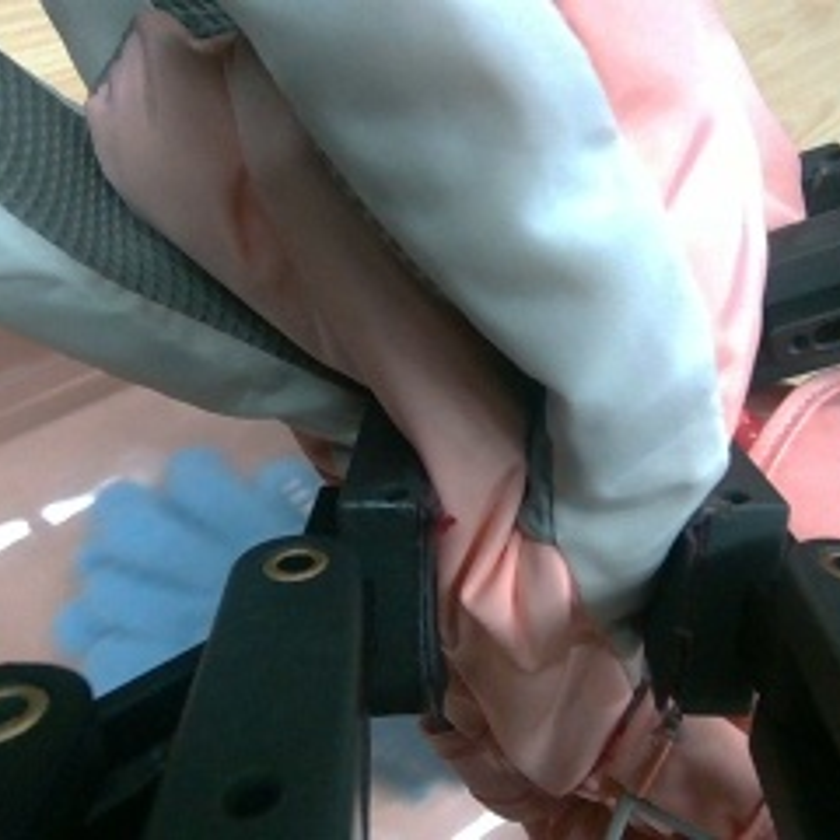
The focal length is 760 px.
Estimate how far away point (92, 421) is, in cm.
25.6
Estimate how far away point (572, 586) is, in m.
0.08
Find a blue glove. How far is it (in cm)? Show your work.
Location: (173, 533)
Edges: (71, 654), (235, 472)
Size in pixels = √((235 - 71)² + (654 - 472)²) = 245 px
Real size ≈ 7.3 cm
Distance from the camera = focal length × real size / size in pixels = 760 × 7.3 / 245 = 22.6 cm
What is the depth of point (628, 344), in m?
0.07
